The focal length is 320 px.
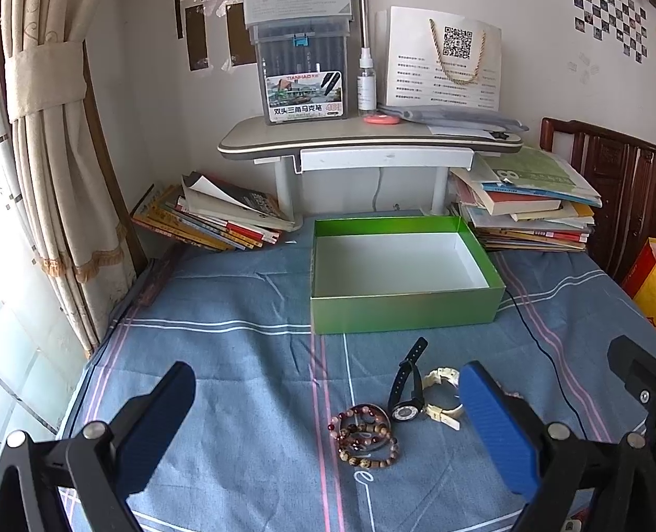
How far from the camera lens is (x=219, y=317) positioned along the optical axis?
1.606 feet

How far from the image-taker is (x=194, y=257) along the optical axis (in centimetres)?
62.8

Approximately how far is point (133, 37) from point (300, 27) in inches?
15.69

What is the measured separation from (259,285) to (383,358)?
0.827ft

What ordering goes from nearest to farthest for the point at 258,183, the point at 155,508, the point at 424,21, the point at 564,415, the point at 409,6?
the point at 155,508, the point at 564,415, the point at 424,21, the point at 409,6, the point at 258,183

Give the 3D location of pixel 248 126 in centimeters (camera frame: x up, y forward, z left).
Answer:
(24.6, 51.5, 13.9)

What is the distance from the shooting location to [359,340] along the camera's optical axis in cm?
44.6

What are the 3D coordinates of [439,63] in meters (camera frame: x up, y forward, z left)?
(0.364, 0.470, -0.201)

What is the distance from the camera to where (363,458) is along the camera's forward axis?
306 millimetres

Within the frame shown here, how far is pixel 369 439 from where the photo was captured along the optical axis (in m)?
0.319

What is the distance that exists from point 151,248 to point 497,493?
2.379 feet

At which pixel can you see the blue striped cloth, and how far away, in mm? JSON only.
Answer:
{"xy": [231, 358], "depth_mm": 427}

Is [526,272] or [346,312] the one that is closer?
[346,312]

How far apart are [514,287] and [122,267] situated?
27.14 inches

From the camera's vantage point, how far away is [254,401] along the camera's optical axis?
0.370 m

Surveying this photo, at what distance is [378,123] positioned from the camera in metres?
0.469

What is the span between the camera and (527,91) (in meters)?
0.601

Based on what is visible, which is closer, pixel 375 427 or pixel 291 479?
pixel 291 479
